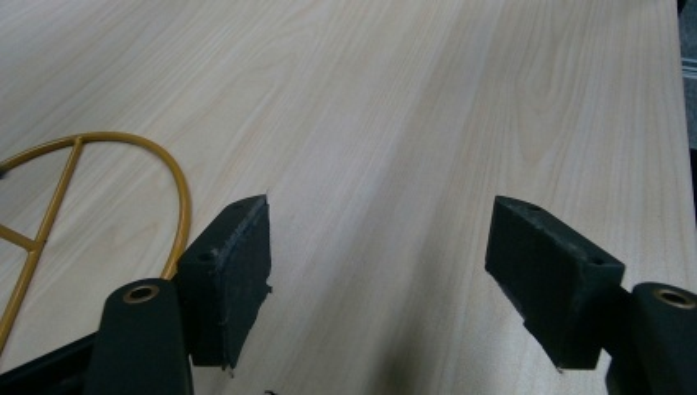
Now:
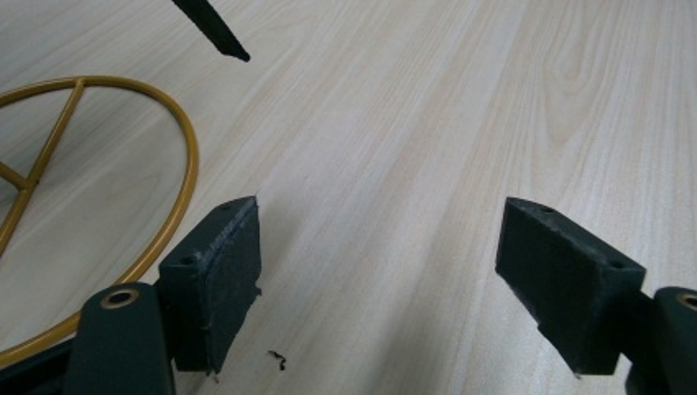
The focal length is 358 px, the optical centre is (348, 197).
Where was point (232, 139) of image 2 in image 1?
[222, 184]
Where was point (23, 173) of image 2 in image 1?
[31, 235]
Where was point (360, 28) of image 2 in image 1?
[338, 62]
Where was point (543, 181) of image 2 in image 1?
hidden
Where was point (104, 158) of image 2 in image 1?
[104, 213]
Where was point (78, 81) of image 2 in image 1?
[76, 139]
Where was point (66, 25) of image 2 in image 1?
[63, 84]
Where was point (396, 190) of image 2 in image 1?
[378, 223]
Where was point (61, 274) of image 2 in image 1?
[72, 329]
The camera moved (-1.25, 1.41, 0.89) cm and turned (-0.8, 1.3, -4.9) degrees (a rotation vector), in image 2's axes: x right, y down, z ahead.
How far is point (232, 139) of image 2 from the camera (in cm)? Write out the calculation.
Same point in image 1: (222, 184)
Lens distortion: small
Without the rotation = (222, 184) rotated by (0.8, -1.3, 4.9) degrees = (215, 168)
Disparity in y = 168 - 139 = 29 px
Pixels from centre = 168 - 197 = -29 px
Depth = (focal length * move down - pixels from centre * move ahead) / disparity = (358 * 1.41 - (-29) * 0.89) / 29 = (504.78 - (-25.81)) / 29 = 530.59 / 29 = 18.3 cm
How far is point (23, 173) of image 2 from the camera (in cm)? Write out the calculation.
Same point in image 1: (31, 235)
Lens distortion: small
Without the rotation = (31, 235) rotated by (0.8, -1.3, 4.9) degrees = (15, 203)
Disparity in y = 203 - 173 = 30 px
Pixels from centre = 203 - 197 = 6 px
Depth = (focal length * move down - pixels from centre * move ahead) / disparity = (358 * 1.41 - 6 * 0.89) / 30 = (504.78 - 5.34) / 30 = 499.44 / 30 = 16.6 cm
